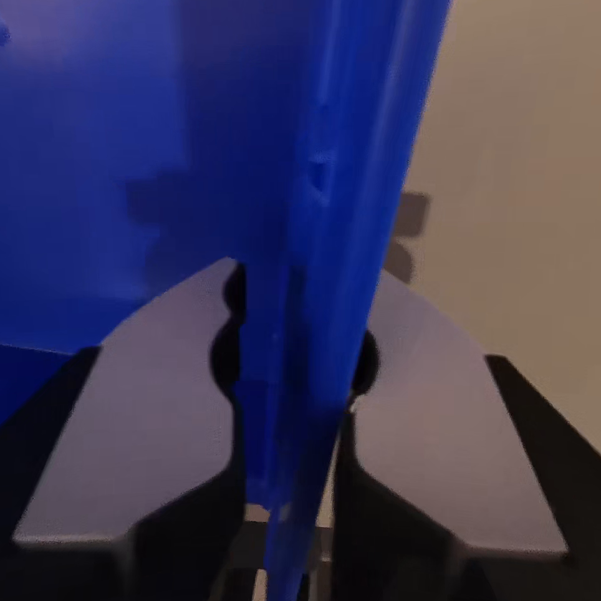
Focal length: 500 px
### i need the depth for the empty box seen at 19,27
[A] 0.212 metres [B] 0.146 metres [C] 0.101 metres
B

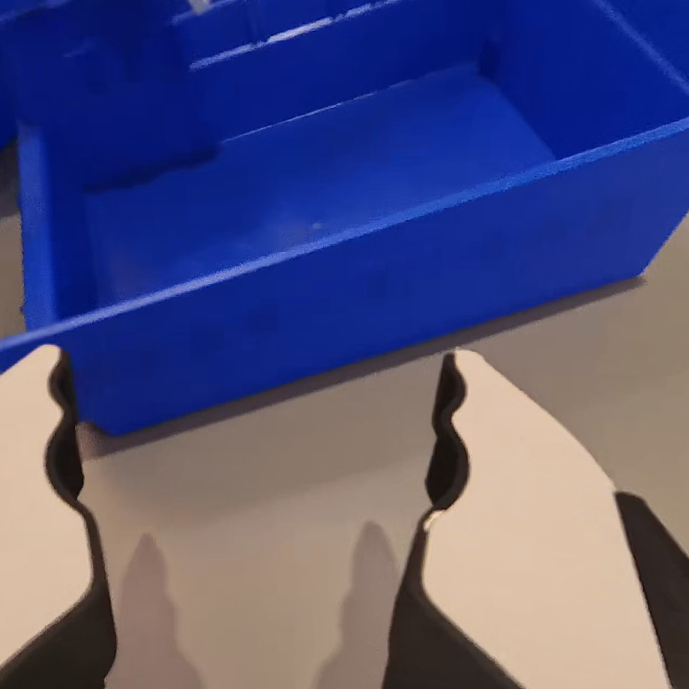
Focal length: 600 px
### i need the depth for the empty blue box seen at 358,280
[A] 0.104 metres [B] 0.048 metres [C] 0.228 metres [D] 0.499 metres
C

